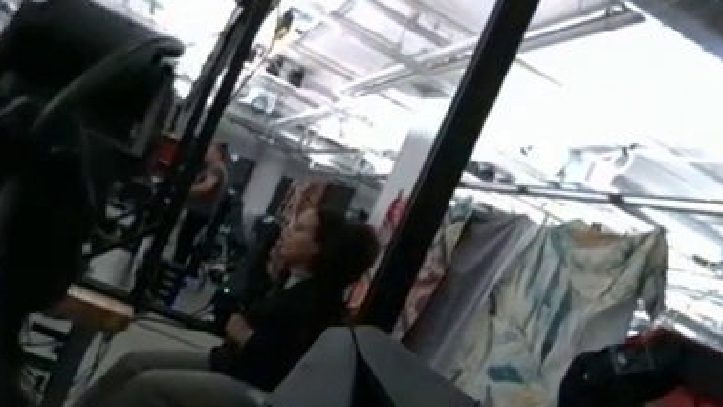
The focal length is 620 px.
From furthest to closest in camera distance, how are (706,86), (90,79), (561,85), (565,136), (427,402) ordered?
(565,136), (561,85), (706,86), (90,79), (427,402)

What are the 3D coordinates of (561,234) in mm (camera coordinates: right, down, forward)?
(966, 157, 3133)

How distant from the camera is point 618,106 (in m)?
4.266

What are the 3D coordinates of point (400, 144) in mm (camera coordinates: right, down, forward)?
(294, -461, 5032)

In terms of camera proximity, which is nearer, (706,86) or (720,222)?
(706,86)

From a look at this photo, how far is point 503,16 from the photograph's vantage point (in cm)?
68.4

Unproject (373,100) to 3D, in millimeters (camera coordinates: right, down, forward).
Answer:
(82, -812, 5044)

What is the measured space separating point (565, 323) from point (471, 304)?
86.9 centimetres

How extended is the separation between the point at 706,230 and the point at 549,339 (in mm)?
2326

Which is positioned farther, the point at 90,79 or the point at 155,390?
the point at 155,390

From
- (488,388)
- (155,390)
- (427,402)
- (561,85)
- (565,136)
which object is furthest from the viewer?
(565,136)

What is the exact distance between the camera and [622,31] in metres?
3.421

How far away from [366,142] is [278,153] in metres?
0.728

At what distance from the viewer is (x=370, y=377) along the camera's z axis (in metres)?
0.085

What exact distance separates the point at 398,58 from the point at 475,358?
7.956ft

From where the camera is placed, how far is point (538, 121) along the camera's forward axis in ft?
15.699

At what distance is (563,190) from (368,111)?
1602 millimetres

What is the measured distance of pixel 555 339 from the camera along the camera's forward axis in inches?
111.07

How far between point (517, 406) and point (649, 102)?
87.21 inches

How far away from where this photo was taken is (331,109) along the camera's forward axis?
510.1 centimetres

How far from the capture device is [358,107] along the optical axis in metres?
5.051

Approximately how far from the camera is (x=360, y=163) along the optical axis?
506.8 centimetres
